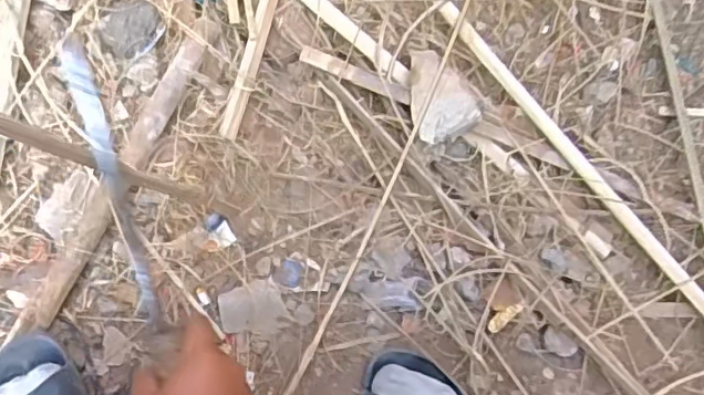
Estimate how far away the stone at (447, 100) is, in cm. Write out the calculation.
Edges: (433, 50), (433, 145)
Actual span: about 9.5 cm
Apparent span = 145 - 50 = 95 px
Focal length: about 630 px
Depth = focal length * actual span / apparent span = 630 * 9.5 / 95 = 63.0 cm
